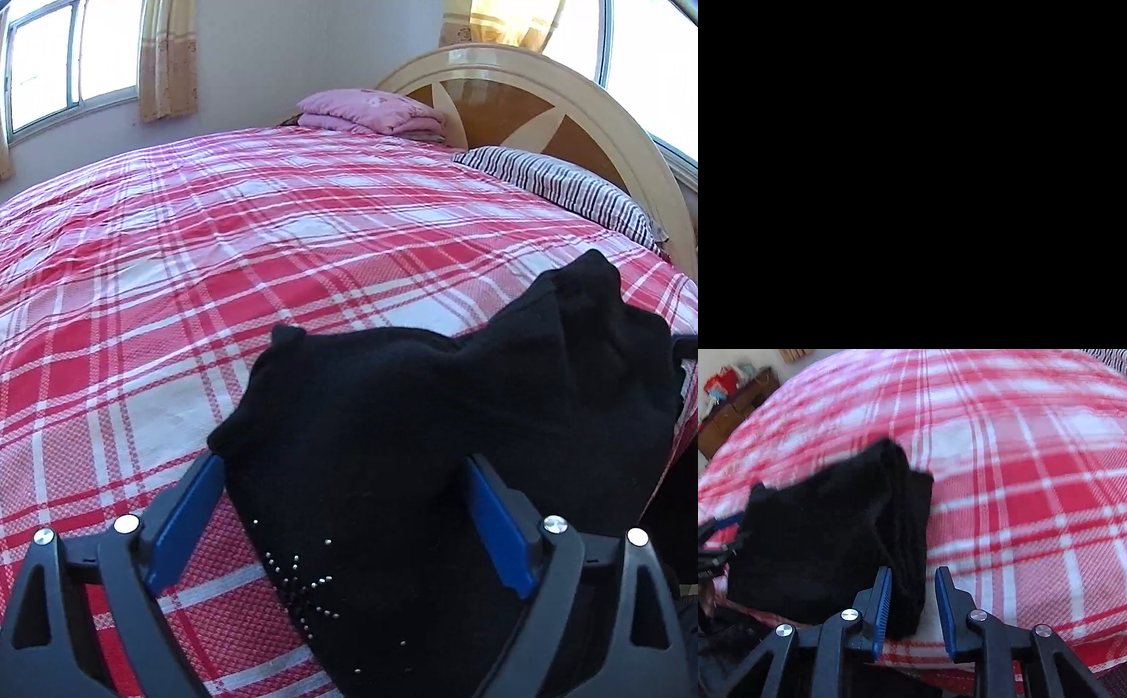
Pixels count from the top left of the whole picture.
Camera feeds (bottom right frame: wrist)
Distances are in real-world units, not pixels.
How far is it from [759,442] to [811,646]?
25.69 inches

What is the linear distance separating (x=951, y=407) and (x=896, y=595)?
10.36 inches

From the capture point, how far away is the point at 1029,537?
0.413ft

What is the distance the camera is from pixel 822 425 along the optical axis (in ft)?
1.293

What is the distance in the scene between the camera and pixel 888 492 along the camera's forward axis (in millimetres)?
157

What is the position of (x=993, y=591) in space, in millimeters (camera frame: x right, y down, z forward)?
(47, 40, 118)

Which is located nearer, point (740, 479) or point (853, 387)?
point (740, 479)

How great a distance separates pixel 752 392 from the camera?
5.228 ft

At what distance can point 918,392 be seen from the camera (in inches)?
13.99

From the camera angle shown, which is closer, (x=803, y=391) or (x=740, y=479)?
(x=740, y=479)

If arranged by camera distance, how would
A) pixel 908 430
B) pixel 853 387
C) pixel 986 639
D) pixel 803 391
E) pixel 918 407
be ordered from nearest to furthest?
pixel 986 639 → pixel 908 430 → pixel 918 407 → pixel 853 387 → pixel 803 391

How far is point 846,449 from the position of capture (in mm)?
298

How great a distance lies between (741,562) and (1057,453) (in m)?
0.364

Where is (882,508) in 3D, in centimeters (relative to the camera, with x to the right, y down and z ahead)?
(-2.0, -1.0, 15.0)

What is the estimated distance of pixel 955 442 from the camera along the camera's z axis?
0.710 ft

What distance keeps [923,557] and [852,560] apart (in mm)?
53

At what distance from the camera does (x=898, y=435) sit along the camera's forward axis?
0.884 ft
